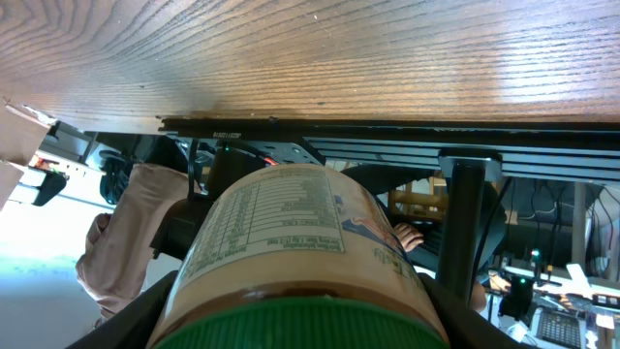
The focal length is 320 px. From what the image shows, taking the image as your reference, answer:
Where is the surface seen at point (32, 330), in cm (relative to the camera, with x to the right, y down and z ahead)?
(-289.5, 165.2, 328.5)

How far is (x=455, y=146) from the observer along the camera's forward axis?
0.813 ft

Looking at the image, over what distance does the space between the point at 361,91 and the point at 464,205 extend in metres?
0.121

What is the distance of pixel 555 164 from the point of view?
0.731 feet

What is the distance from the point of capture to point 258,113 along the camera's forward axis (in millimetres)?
347

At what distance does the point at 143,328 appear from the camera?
65mm

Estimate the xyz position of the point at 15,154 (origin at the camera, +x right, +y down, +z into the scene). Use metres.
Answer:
(-0.626, -0.040, 0.666)

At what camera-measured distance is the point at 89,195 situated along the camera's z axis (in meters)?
3.553

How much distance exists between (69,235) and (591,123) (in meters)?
4.459

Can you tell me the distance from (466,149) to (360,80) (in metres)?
0.100

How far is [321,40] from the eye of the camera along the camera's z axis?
20.0cm

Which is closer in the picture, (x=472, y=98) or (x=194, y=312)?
(x=194, y=312)

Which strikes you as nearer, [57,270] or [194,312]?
[194,312]

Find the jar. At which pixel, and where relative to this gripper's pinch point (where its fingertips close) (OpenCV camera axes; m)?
[290,237], offset (-0.004, -0.020, -0.024)

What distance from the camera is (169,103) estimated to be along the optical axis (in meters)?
0.395

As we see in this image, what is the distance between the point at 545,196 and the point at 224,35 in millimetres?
1679

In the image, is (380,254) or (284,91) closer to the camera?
(380,254)

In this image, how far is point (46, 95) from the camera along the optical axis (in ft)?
1.754
